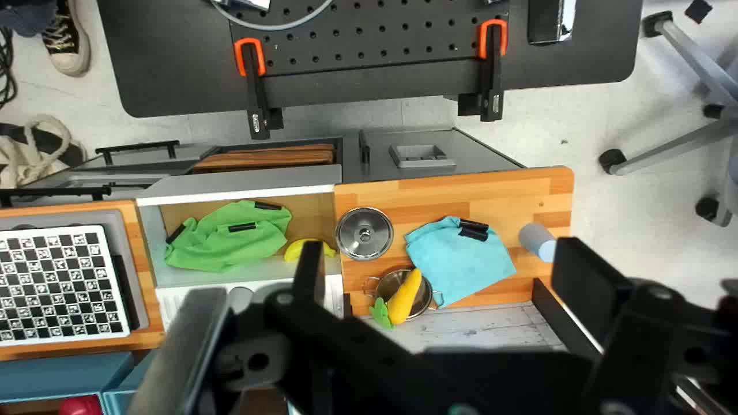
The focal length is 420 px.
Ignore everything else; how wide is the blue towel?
Looks like 14.4 cm.

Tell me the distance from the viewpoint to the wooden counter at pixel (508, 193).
It's 72.0 cm away.

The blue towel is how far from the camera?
73.0 cm or so.

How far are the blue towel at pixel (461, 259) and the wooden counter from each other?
Roughly 13.7 cm.

